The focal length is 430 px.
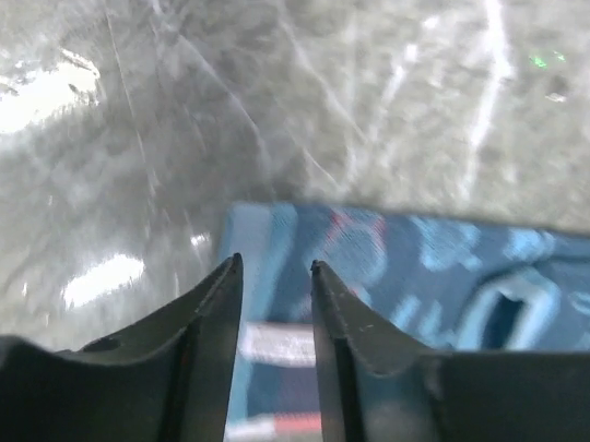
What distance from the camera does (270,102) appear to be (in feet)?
0.558

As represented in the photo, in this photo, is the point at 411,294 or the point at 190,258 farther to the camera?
the point at 411,294

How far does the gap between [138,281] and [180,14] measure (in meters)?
0.105

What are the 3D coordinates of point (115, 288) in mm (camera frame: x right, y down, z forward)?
(-74, 28, 175)

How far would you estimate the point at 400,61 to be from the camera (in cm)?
18.3

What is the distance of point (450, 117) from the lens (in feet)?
0.658

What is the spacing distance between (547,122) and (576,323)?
0.426 feet

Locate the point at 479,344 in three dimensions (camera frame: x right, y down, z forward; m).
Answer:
(0.105, 0.070, 0.243)

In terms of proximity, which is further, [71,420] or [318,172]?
[318,172]

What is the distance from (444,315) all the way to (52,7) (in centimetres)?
22.1

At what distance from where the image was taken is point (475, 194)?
22.2 centimetres

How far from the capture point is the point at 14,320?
166 millimetres

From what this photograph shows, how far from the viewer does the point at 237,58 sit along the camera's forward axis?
0.526ft

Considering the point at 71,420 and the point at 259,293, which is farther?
the point at 259,293

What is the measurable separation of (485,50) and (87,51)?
167mm

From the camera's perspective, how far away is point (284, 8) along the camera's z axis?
16.0cm

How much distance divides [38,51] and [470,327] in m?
0.239

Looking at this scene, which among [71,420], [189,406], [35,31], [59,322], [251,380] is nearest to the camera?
[71,420]

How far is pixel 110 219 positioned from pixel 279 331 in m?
0.089

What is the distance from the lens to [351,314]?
0.095 meters

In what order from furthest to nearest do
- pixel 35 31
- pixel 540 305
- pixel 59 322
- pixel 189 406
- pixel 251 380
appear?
pixel 540 305, pixel 251 380, pixel 59 322, pixel 35 31, pixel 189 406

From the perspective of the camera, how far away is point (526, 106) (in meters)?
0.214

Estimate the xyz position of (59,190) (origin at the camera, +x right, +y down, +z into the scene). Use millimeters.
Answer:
(-86, -11, 155)
